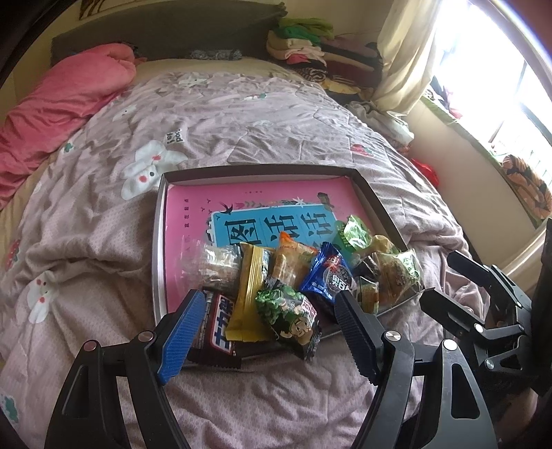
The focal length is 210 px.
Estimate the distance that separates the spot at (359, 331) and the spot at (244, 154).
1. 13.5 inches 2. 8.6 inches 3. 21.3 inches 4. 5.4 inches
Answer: 1
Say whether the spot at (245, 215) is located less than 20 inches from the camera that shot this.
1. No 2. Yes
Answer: 2
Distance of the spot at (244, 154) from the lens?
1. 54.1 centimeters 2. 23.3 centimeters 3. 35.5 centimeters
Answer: 3
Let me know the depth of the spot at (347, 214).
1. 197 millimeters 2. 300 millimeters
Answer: 2
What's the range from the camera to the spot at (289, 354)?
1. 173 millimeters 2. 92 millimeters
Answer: 1
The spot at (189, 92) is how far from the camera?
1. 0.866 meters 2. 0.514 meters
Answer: 2
